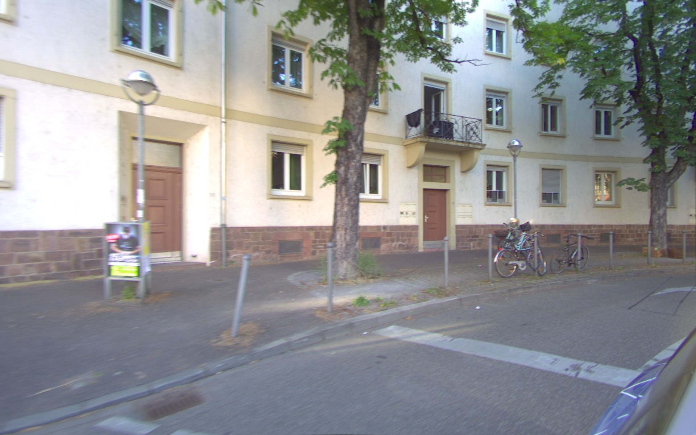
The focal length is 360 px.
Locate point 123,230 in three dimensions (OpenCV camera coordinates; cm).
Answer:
(-352, 27, 575)

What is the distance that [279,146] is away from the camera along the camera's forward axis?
10670mm

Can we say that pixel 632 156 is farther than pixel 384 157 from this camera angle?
Yes

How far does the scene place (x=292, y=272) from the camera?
325 inches

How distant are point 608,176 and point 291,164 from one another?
1540 cm

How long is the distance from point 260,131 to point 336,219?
162 inches

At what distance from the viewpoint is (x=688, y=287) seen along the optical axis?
25.0 ft

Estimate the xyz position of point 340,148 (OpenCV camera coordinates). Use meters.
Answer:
(-0.07, -1.30, 7.52)

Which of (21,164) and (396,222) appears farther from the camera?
(396,222)

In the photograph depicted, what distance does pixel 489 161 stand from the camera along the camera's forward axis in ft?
48.4

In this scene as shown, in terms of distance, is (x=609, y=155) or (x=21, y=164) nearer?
(x=21, y=164)

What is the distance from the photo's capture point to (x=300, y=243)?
429 inches

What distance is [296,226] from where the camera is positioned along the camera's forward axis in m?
10.7

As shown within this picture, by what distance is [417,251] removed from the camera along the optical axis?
43.1 feet

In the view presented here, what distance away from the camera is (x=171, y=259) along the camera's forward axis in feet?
30.6

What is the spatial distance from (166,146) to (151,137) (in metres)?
0.47

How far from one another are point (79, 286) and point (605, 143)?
20.1 m

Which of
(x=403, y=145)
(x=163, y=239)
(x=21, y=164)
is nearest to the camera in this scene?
(x=21, y=164)

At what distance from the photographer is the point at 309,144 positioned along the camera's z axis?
11058 millimetres

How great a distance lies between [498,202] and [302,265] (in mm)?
9356

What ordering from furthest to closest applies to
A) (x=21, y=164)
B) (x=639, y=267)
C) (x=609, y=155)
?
(x=609, y=155), (x=639, y=267), (x=21, y=164)

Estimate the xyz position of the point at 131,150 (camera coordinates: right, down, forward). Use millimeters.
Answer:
(-5072, -1442, 8619)

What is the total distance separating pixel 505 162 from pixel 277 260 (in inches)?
411
